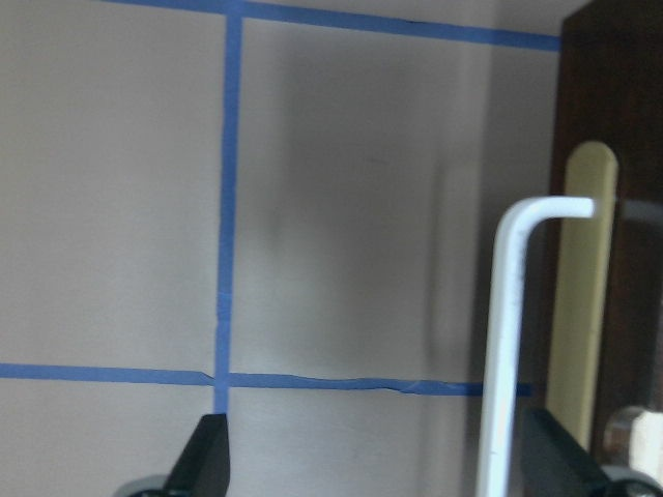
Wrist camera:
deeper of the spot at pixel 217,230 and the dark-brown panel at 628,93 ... The spot at pixel 217,230
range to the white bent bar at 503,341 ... 0.186 m
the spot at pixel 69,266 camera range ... 0.312 m
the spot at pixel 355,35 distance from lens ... 0.311 m
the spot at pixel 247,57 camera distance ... 0.306 m
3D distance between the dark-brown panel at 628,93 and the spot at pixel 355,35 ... 0.180 m
